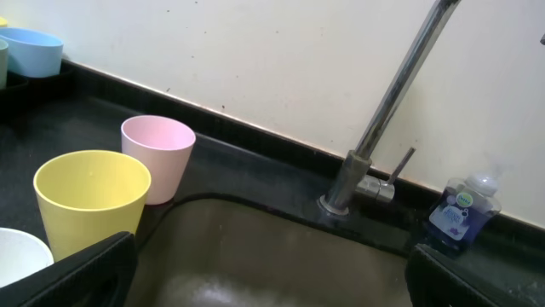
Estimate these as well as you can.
Measure longest side of the blue soap bottle. Use a full sentence. The longest measurement of the blue soap bottle is around 12.9 centimeters.
i need the depth for the pink cup
Use a full sentence. The range from the camera to the pink cup is 34.1 centimeters.
Tell me the distance from the viewpoint to the tap. Use a full sentence. The camera sees the tap at a depth of 40.9 centimeters.
